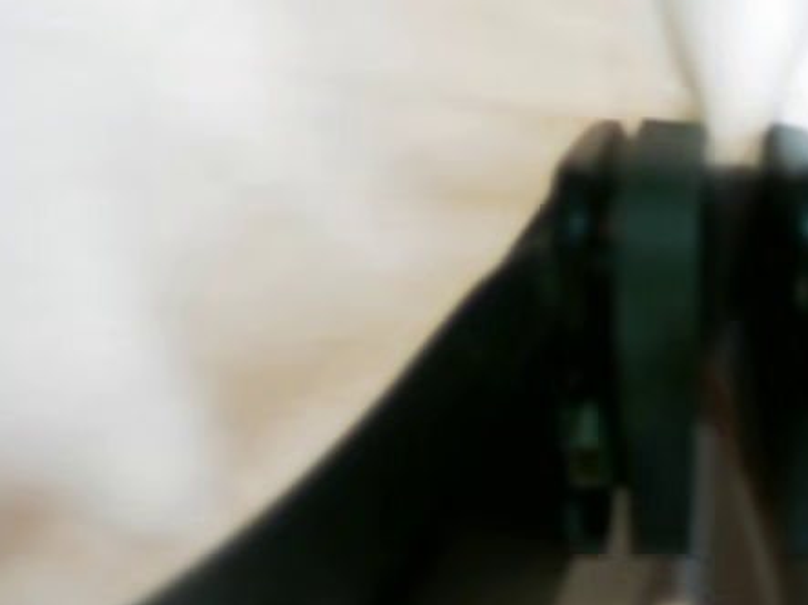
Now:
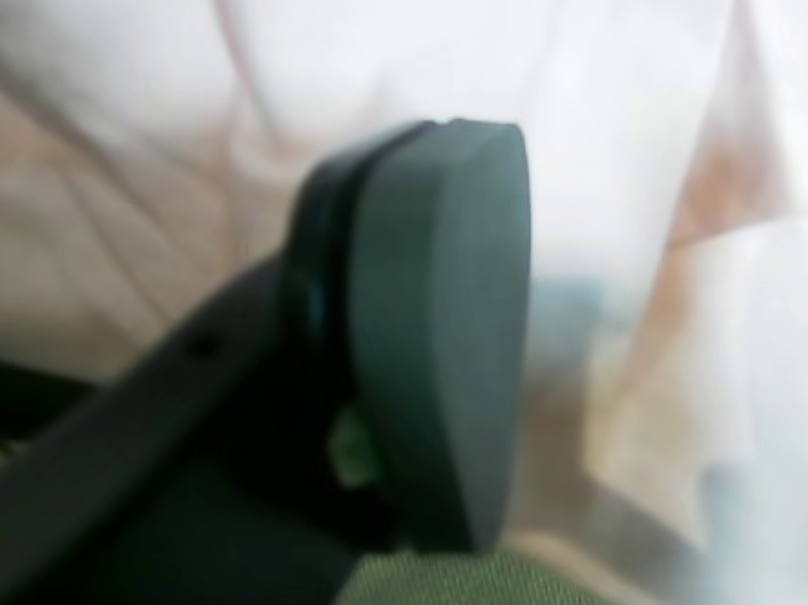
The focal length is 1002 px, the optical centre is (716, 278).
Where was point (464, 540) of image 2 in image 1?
on the gripper
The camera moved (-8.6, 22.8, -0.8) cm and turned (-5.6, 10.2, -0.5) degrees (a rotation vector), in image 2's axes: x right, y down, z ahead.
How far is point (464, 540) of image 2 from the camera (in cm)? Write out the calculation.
In image 1: it moves with the camera, so can't triangulate
Depth by eye ≈ 9.6 cm
